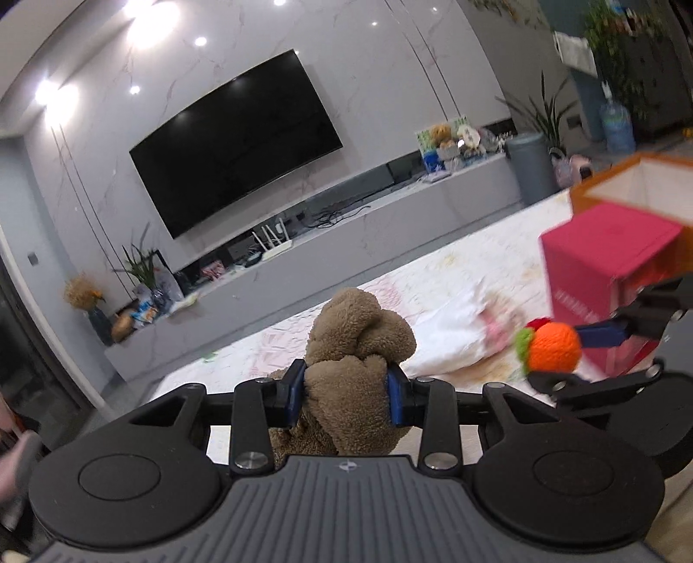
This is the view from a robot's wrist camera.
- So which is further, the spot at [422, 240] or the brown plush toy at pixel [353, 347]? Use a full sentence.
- Measured from the camera, the farther of the spot at [422, 240] and the brown plush toy at pixel [353, 347] is the spot at [422, 240].
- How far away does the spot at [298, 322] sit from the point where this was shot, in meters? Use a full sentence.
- The distance between the lens and the spot at [298, 322] is 0.616 meters.
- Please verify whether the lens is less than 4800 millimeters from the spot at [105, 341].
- Yes.
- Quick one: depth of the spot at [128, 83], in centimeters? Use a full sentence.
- The spot at [128, 83] appears at a camera distance of 141.5 centimeters.
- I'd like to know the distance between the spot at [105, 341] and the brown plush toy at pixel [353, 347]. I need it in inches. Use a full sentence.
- The spot at [105, 341] and the brown plush toy at pixel [353, 347] sit about 102.1 inches from each other.
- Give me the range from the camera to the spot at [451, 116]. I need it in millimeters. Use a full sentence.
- The spot at [451, 116] lies at roughly 1676 millimeters from the camera.
